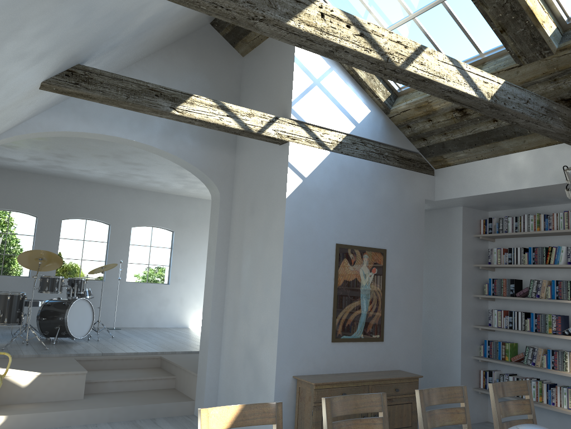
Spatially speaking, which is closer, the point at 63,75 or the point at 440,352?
the point at 63,75

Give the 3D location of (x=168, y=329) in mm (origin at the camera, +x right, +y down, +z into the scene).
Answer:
(-2453, 2417, 10382)

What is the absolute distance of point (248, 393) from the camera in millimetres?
5248

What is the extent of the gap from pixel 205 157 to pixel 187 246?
5.53 meters

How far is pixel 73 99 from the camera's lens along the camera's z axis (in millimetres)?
5265

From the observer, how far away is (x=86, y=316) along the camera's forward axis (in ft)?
26.0

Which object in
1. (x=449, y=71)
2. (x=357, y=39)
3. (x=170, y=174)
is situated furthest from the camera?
(x=170, y=174)

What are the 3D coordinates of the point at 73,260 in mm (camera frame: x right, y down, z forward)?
(-4297, 932, 10015)

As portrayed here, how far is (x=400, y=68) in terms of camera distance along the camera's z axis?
333 centimetres

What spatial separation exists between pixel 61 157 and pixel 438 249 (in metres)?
6.13

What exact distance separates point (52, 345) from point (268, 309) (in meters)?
4.05

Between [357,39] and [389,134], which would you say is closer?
[357,39]

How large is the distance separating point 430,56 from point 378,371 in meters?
3.50

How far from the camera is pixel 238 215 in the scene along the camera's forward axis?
19.6 ft

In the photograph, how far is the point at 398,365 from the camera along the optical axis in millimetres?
5710

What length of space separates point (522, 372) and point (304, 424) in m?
3.10

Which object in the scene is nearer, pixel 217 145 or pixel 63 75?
pixel 63 75

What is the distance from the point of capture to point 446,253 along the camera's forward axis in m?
6.69

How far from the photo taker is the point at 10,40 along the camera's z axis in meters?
2.73

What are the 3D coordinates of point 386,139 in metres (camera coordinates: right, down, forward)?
(1.20, -0.89, 5.91)

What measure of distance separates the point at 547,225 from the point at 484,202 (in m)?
0.75

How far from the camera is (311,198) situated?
5.25m

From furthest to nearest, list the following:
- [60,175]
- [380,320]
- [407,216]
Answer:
[60,175] → [407,216] → [380,320]
